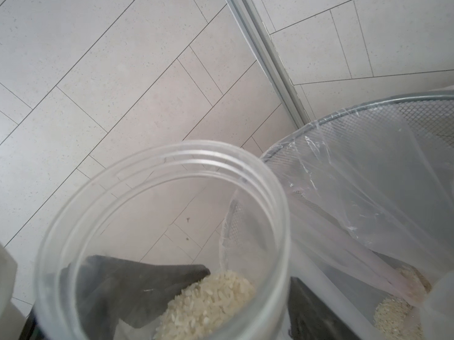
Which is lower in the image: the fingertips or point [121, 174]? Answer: the fingertips
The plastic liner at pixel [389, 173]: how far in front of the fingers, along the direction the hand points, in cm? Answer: 14.6
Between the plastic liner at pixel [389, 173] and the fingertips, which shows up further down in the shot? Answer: the fingertips
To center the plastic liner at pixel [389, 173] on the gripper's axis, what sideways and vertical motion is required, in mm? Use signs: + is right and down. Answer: [214, 21]
